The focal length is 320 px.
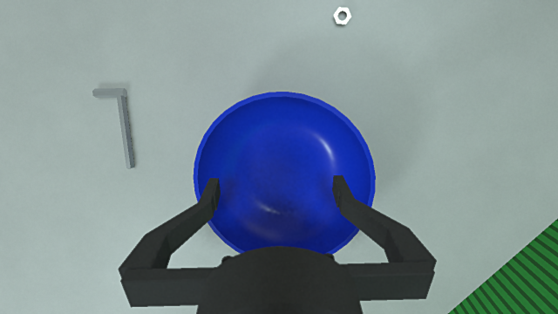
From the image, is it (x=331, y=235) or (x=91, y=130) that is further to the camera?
(x=91, y=130)

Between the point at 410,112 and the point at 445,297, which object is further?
the point at 445,297

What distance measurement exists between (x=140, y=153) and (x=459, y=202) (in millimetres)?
244

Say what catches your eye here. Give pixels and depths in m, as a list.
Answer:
- hex key (123,119): 0.239 m
- bowl (283,173): 0.238 m
- nut (347,16): 0.206 m

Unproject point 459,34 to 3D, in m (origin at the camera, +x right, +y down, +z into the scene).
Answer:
(0.118, -0.080, 0.207)

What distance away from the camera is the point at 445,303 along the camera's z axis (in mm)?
253

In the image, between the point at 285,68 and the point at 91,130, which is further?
the point at 91,130

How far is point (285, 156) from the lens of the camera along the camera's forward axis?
23.5cm

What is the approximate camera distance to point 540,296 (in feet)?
1.791

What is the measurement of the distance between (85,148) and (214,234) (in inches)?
4.89

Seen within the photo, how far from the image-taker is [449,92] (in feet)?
0.708

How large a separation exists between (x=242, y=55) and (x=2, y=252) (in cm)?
28.4

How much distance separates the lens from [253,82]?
22.8 centimetres

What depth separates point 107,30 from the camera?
231 mm

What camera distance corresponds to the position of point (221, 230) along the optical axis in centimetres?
22.2

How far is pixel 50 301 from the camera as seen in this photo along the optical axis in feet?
0.974

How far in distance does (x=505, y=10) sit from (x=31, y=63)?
1.099 ft

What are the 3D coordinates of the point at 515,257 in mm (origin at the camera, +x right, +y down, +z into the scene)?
(472, 201, 634)
